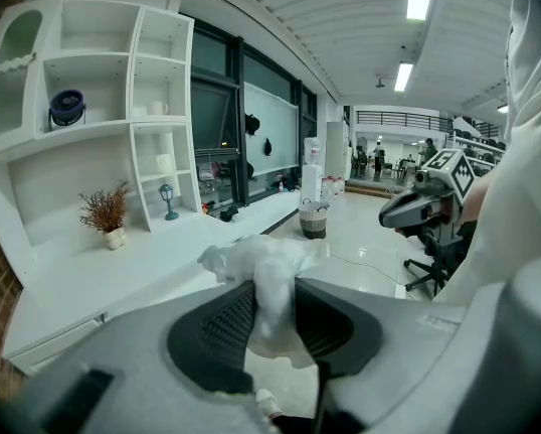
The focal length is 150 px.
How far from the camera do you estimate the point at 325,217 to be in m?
1.84

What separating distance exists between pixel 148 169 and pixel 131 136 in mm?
366

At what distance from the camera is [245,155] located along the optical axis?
1752 mm

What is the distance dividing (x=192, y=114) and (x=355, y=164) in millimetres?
5687

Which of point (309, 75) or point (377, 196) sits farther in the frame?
point (377, 196)

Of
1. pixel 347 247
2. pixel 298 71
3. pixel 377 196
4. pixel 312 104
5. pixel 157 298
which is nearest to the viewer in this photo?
pixel 157 298

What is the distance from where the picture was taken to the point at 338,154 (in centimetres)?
334.0

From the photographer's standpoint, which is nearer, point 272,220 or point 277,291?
point 277,291

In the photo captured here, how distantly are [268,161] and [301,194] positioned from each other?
0.83 metres

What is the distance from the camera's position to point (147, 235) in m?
0.59

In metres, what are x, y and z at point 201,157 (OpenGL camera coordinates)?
(-0.676, 0.581, -1.345)

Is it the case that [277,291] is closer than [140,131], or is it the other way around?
[277,291]

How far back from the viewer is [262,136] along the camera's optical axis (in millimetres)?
2061

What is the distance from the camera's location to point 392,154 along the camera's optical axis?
5616mm

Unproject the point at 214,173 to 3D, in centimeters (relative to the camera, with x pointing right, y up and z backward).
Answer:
(-64.8, 50.1, -165.5)

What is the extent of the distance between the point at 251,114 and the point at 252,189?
42.41 inches

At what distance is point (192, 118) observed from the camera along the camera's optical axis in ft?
3.93

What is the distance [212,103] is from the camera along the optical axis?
131.2 centimetres

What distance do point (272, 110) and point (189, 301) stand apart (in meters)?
2.63

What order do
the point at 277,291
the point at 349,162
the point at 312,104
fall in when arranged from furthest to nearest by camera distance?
the point at 349,162 > the point at 312,104 > the point at 277,291

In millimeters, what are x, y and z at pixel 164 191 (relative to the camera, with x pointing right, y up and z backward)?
(-531, 122, -659)

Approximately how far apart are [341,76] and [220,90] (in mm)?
2957

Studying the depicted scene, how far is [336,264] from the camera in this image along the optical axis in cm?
146.7
